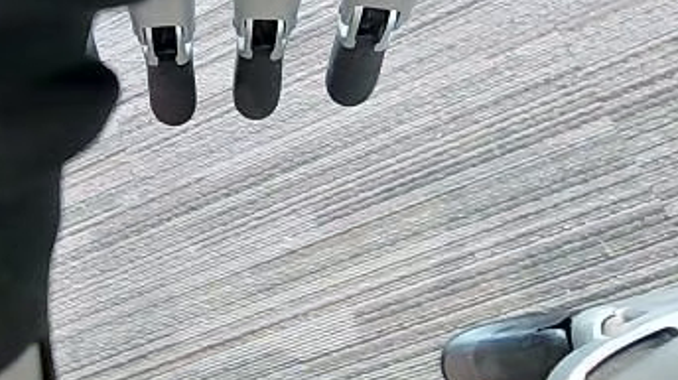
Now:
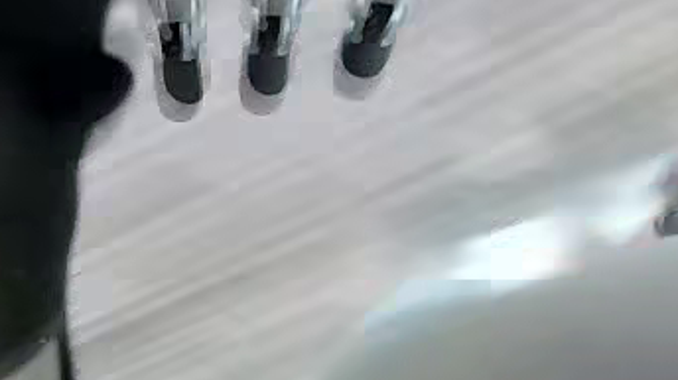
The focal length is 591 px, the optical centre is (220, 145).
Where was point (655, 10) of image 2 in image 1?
[562, 193]
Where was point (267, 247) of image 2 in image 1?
out of view
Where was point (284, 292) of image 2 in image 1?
out of view
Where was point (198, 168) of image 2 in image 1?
[121, 300]
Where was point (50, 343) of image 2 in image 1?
on the gripper
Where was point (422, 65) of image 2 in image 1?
[333, 224]
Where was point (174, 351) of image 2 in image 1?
out of view
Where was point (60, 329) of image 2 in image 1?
on the gripper
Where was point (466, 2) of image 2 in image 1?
[379, 163]
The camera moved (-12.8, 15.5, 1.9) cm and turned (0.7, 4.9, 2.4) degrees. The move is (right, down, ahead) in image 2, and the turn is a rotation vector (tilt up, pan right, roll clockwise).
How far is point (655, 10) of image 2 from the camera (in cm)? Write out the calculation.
Match in image 1: (562, 193)
Lens distortion: small
Corrected for the turn = (562, 193) rotated by (-0.7, -4.9, -2.4) degrees = (500, 185)
Shift in y = 185 − 10 = 175 px
Pixels from centre = 185 − 145 = 40 px
Depth = (focal length × move down − pixels from centre × move ahead) / shift = (591 × 15.5 − 40 × 1.9) / 175 = (9160.5 − 76) / 175 = 9084.5 / 175 = 51.9 cm
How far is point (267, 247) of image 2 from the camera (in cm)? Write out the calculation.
Match in image 1: out of view, so can't triangulate
Estimated depth ≈ 55.9 cm
